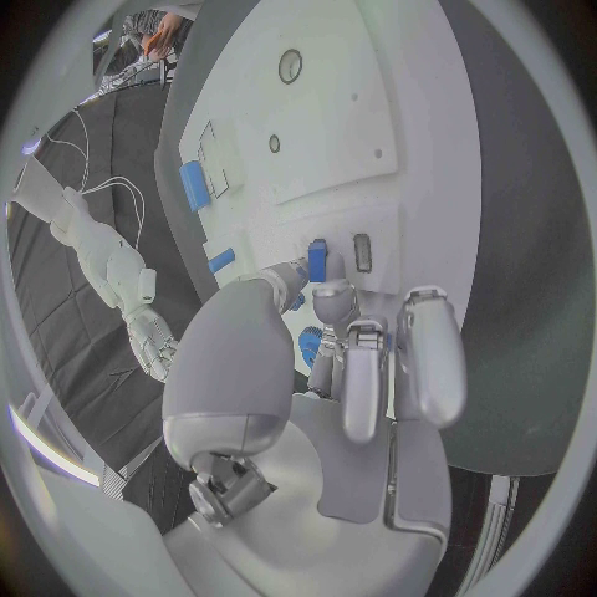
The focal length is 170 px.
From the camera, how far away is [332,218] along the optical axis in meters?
0.12

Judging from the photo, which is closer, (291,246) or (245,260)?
(291,246)

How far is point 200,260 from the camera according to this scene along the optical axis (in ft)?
1.35

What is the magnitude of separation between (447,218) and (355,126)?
0.07m

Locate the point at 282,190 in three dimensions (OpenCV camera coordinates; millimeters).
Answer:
(-15, -75, 132)

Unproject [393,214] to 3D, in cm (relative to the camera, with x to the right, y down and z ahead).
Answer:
(5.7, -4.2, 8.9)

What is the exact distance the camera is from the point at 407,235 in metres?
0.10

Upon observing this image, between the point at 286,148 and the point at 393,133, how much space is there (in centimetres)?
7.9

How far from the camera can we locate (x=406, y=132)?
66mm

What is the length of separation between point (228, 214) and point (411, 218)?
222mm

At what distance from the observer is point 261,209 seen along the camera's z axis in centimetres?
16.9

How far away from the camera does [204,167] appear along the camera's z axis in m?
0.18

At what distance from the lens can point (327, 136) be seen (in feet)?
0.29

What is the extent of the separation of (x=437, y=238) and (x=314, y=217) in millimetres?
91

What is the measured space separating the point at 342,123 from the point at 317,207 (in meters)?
0.06

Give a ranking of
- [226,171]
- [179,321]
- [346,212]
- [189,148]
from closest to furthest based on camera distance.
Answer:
[346,212] < [226,171] < [189,148] < [179,321]

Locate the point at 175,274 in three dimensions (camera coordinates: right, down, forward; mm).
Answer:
(-797, -135, 898)

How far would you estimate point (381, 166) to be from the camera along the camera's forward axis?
3.14 inches

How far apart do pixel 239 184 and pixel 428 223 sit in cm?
18.1

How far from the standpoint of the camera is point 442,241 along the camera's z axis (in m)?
0.08

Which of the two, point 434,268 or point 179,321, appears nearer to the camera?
point 434,268

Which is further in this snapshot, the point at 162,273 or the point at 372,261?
the point at 162,273

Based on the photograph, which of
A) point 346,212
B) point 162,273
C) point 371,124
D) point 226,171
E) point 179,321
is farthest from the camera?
point 179,321
